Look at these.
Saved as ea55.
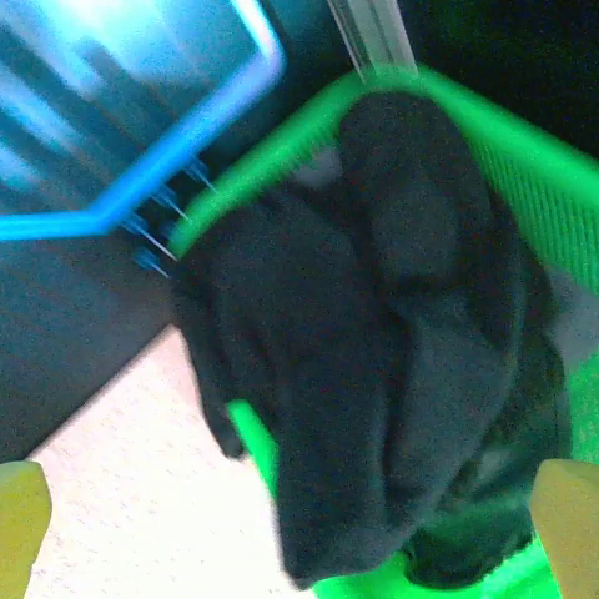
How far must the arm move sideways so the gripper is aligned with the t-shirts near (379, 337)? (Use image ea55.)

Right by 48 mm

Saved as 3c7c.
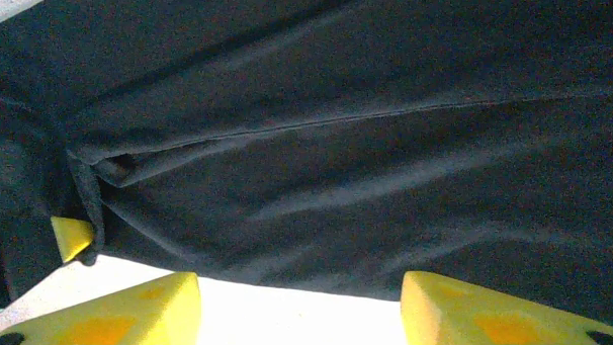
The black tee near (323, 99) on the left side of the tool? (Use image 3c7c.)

Nope

